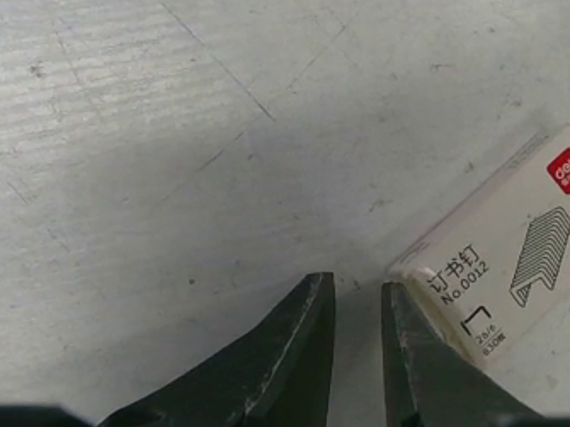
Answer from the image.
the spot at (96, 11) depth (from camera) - 13.9 centimeters
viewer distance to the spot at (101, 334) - 14.5 centimeters
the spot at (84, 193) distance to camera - 14.2 centimeters
